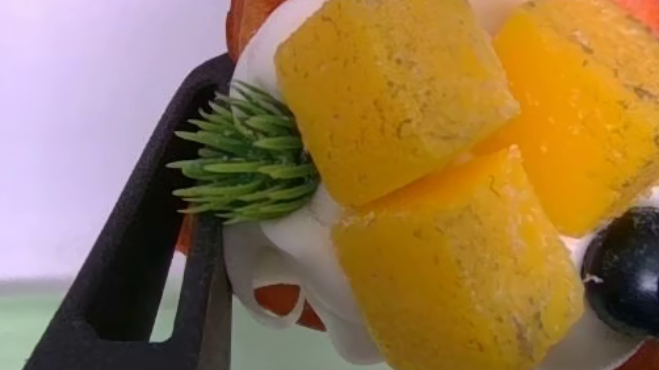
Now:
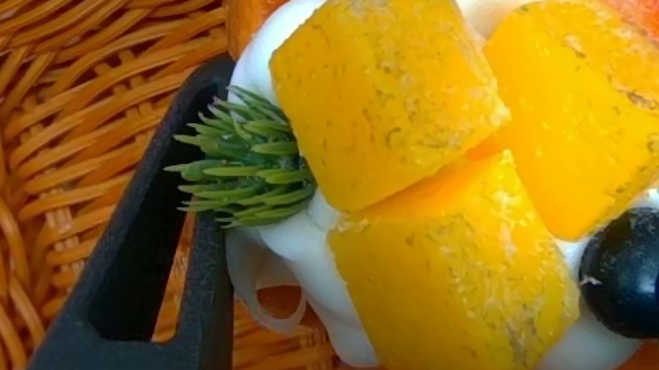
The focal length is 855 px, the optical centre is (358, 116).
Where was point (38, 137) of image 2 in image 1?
out of view
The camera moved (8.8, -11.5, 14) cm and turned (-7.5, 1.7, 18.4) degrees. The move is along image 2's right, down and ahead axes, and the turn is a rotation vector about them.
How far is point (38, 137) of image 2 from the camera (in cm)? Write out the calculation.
In image 1: out of view, so can't triangulate
Estimated depth ~ 18.3 cm
